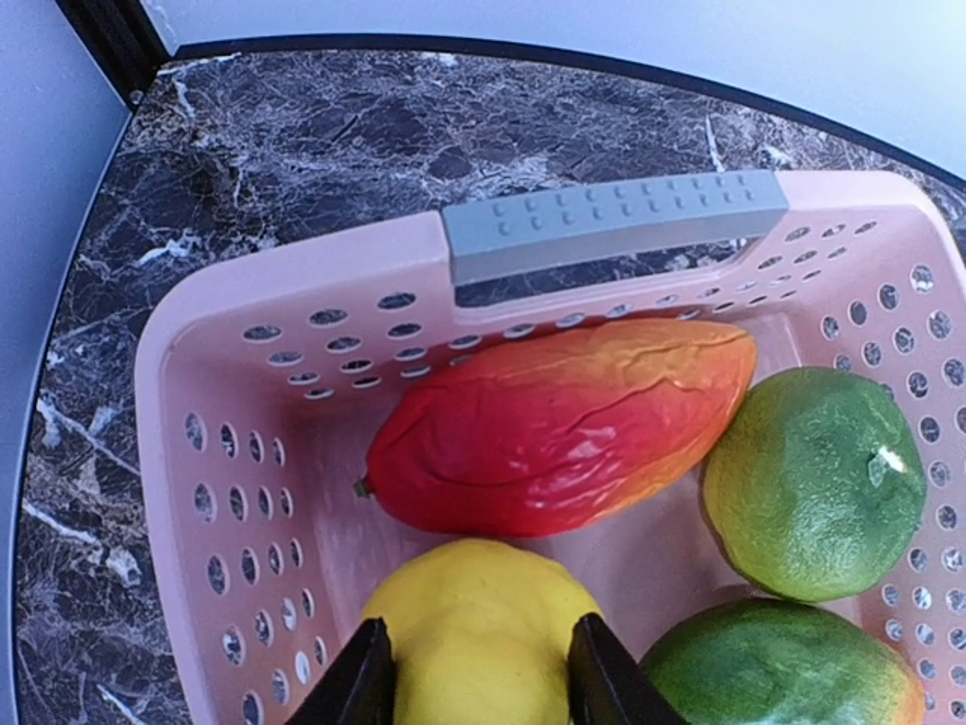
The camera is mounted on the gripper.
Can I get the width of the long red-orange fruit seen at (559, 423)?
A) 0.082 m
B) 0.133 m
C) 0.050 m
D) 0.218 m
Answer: C
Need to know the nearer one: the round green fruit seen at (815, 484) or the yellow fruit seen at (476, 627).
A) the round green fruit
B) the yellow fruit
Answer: B
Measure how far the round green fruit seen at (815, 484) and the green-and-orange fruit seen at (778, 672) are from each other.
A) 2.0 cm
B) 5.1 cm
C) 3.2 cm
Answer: B
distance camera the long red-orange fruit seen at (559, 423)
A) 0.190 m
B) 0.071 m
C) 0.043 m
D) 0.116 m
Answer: D
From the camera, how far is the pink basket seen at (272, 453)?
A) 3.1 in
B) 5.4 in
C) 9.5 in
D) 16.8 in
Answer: B
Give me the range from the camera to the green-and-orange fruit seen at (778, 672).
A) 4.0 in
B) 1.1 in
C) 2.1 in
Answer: A
